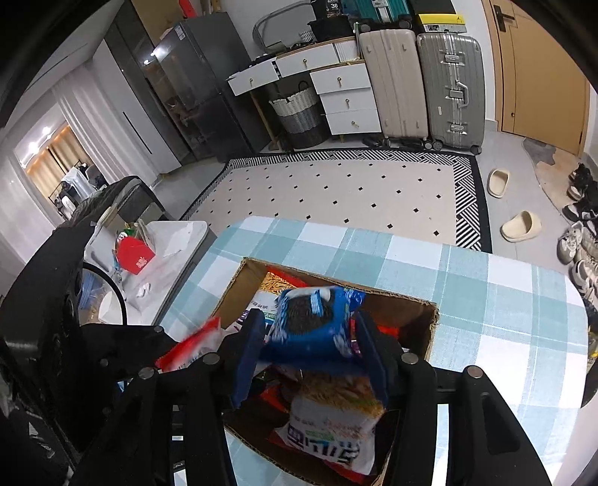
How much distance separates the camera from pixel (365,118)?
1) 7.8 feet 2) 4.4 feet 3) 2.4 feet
2) 4.4 feet

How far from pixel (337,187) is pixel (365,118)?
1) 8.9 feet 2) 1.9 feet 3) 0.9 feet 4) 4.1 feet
2) 1.9 feet

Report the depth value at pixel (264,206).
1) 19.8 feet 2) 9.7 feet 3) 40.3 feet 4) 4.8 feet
4) 4.8 feet

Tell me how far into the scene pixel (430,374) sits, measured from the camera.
0.2 feet

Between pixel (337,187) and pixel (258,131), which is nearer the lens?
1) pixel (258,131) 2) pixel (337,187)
2) pixel (337,187)

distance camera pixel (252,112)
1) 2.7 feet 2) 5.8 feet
2) 5.8 feet

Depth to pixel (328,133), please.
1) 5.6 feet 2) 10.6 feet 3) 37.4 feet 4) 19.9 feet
1) 5.6 feet

